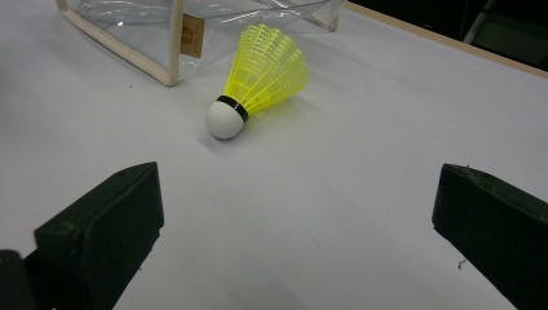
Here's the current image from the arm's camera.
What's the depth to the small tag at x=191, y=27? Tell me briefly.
The camera is 22.3cm from the small tag at x=191, y=27.
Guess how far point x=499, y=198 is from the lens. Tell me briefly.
Maybe 6.8cm.
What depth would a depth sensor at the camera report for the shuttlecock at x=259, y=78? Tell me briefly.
Around 19.7cm.
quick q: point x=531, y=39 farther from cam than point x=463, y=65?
Yes.
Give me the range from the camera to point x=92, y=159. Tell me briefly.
Around 18.0cm.
